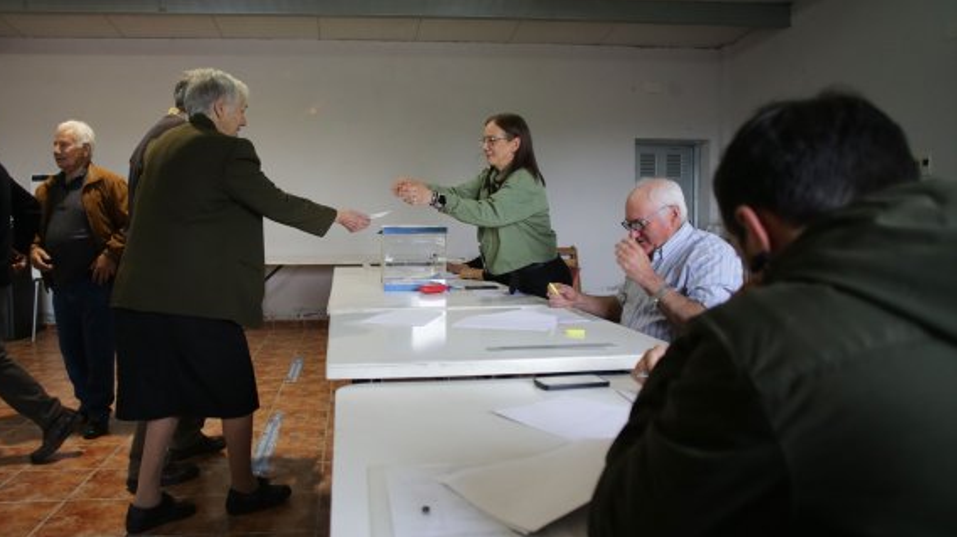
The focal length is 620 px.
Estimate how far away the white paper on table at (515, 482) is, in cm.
73.6
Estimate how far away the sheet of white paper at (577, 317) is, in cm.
183.3
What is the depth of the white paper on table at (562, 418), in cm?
101.1
